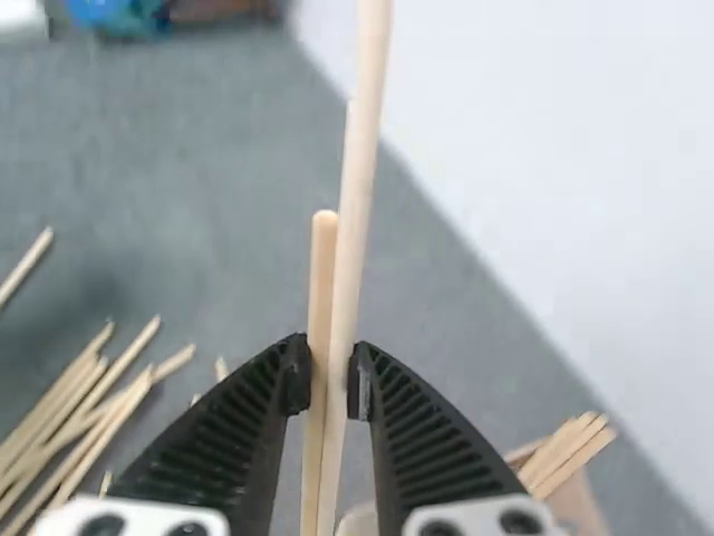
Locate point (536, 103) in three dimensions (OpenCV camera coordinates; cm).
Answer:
(13.0, -12.8, 39.1)

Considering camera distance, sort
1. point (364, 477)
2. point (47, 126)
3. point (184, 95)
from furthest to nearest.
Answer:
point (184, 95) → point (47, 126) → point (364, 477)

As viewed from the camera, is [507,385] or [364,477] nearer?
[364,477]

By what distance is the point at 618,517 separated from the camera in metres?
0.407

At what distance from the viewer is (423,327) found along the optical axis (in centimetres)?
43.0

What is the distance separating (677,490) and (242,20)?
0.617 metres

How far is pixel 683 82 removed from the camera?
1.035 ft

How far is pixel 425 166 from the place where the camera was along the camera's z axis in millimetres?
499

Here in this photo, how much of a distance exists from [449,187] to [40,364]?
360 mm

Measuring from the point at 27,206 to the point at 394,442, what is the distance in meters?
0.373

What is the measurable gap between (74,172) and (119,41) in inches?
6.04

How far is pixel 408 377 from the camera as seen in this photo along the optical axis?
0.116 metres

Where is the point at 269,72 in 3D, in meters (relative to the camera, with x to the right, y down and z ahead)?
(-0.100, -0.199, 0.511)

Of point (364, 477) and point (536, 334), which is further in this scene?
point (536, 334)

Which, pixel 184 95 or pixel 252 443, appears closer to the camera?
pixel 252 443

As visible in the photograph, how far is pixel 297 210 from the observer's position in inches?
17.42

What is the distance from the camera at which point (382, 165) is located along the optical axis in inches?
19.95

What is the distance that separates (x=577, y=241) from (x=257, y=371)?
0.364 metres

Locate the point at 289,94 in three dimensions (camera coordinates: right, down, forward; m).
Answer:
(-0.079, -0.175, 0.506)

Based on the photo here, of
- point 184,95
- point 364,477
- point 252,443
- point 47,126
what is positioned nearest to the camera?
point 252,443

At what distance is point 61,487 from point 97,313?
11.1 cm

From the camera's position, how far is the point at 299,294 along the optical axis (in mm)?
404

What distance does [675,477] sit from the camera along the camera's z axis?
44.2 centimetres
